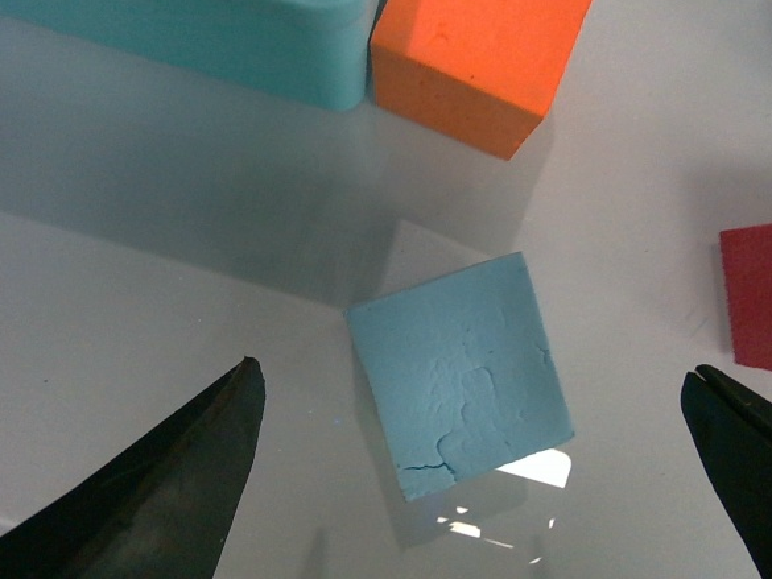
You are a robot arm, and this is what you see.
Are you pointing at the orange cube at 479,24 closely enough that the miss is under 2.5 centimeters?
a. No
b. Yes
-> a
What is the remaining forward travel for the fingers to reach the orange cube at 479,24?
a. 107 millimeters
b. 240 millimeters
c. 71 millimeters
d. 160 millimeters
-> a
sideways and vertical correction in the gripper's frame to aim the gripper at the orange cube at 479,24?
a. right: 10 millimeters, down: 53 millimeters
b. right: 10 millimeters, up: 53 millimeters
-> b
